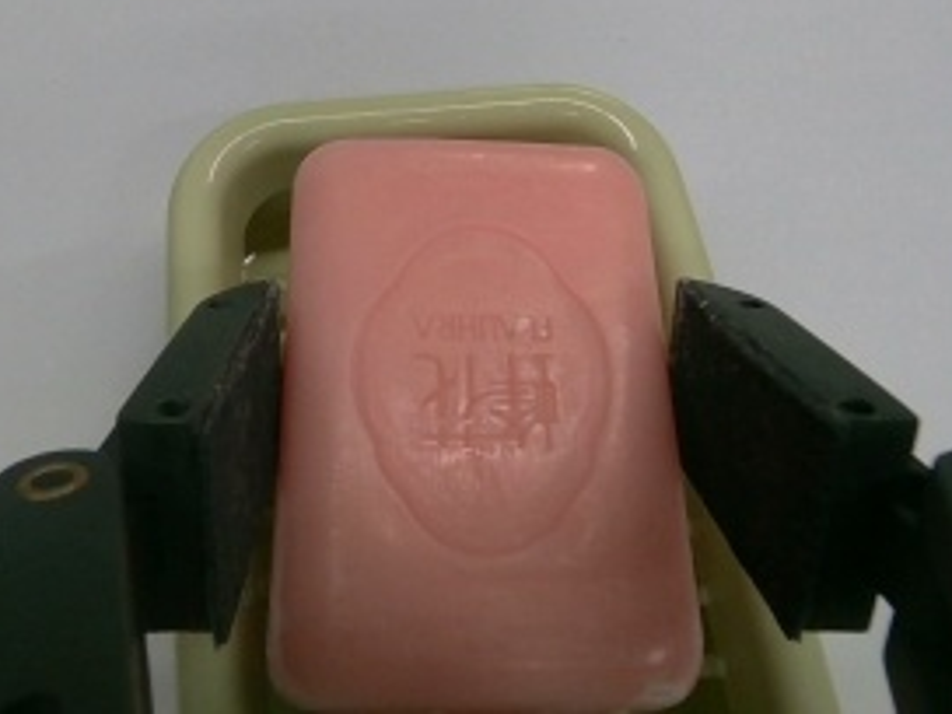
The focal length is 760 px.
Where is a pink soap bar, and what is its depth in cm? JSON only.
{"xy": [484, 579], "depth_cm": 7.5}
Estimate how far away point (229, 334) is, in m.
0.082
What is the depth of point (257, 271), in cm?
13.3
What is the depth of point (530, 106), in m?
0.130
